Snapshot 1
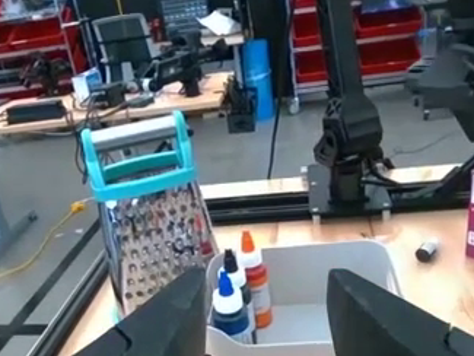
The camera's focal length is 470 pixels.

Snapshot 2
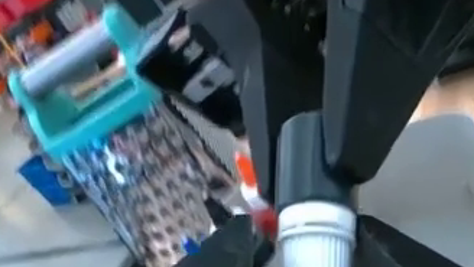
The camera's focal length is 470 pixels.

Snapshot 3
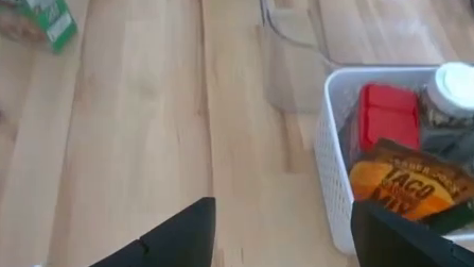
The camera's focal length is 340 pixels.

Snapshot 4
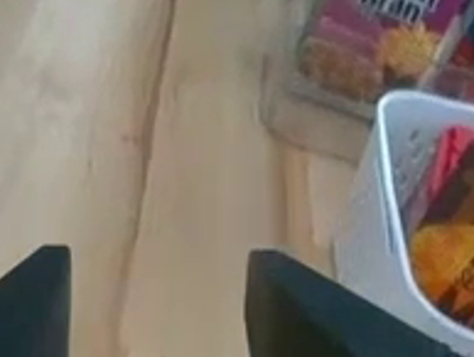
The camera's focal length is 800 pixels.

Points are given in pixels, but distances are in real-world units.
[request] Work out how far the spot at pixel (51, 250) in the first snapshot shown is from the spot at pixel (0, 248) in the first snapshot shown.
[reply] 1.1 ft.
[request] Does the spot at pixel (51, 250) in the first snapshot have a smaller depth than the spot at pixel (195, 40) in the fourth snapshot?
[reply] Nope.
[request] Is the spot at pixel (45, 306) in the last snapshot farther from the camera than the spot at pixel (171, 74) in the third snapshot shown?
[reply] Nope.
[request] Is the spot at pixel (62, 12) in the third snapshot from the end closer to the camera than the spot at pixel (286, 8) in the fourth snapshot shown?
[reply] Nope.
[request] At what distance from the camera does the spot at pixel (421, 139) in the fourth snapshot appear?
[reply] 1.3 ft.
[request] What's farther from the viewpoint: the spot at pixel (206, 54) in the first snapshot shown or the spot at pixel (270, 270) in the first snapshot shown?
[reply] The spot at pixel (206, 54) in the first snapshot shown.
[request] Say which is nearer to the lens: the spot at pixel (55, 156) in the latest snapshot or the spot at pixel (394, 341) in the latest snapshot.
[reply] The spot at pixel (394, 341) in the latest snapshot.
